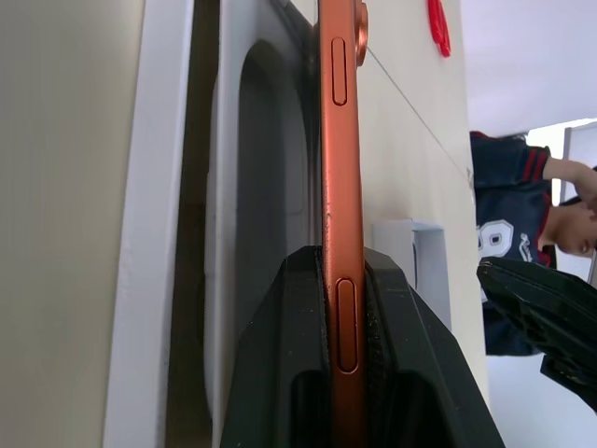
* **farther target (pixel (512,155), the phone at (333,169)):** pixel (512,155)
